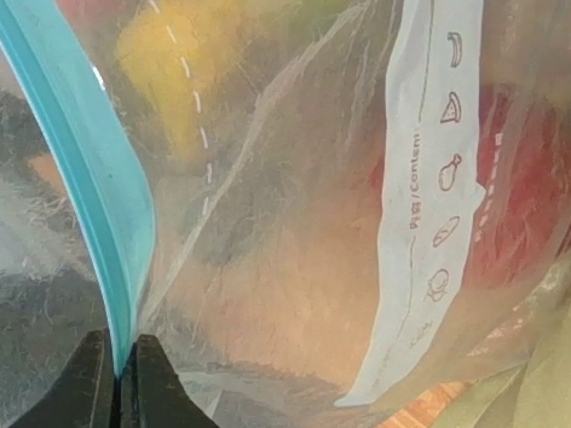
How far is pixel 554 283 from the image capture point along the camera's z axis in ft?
0.969

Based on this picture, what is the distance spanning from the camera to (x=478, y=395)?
0.340 m

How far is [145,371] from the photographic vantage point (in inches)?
4.47

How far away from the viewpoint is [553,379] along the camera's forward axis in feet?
0.947

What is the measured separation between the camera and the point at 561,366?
0.286 metres

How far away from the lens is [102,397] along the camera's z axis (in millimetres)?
102

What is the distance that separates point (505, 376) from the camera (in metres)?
0.322
